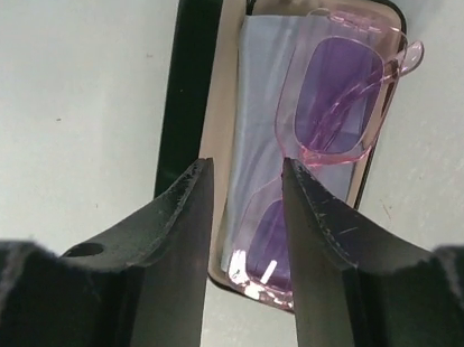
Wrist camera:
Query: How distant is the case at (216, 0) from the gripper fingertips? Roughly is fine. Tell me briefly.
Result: The gap between the jaw tips and the case at (216, 0) is about 0.06 m.
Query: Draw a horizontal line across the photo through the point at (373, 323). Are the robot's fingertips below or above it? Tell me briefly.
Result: The robot's fingertips appear above the point at (373, 323) in the photo.
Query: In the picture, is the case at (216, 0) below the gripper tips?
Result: No.
